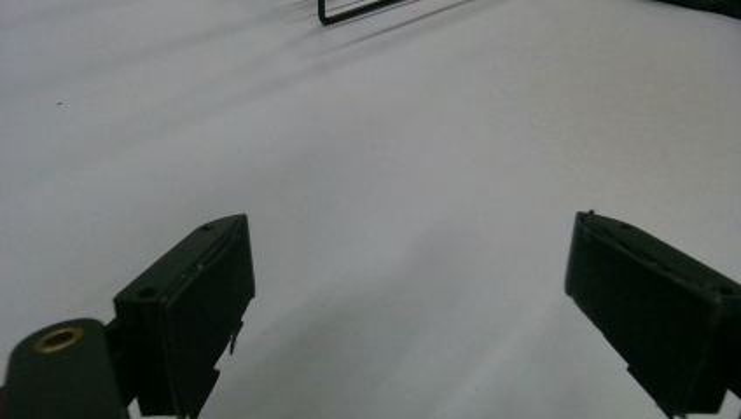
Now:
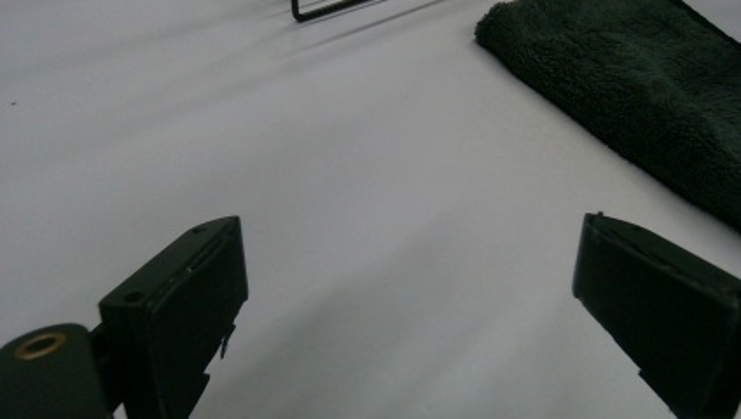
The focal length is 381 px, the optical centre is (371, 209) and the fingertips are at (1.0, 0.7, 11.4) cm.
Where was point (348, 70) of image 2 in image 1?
[375, 70]
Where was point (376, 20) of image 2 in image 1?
[402, 21]
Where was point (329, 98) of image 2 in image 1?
[357, 97]
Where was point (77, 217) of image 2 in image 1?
[110, 215]
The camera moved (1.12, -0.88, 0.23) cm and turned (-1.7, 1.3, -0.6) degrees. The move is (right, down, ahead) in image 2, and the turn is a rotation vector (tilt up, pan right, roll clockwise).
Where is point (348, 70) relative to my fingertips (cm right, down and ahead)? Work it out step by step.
Match in image 1: (375, 70)
Lens distortion: small
Corrected for the turn = (375, 70) rotated by (1.7, -1.3, 0.6) degrees = (368, 57)
Disparity in x = 368 - 348 = 20 px
Pixels from centre = 368 - 371 = -3 px
Depth = (focal length * move right - pixels from centre * move ahead) / disparity = (381 * 1.12 - (-3) * 0.23) / 20 = (426.72 - (-0.69)) / 20 = 427.41 / 20 = 21.4 cm
Right of the camera = (x - centre x) * depth / focal length = (348 - 371) * 21.4 / 381 = -1.3 cm
Down from the camera = (y - centre y) * depth / focal length = (70 - 209) * 21.4 / 381 = -7.8 cm
From the fingertips = (right, down, depth) - fingertips = (-1.3, -7.8, 21.4) - (1.0, 0.7, 11.4) = (-2.3, -8.5, 10.0) cm
If I closed now, would that point be between the fingertips? no
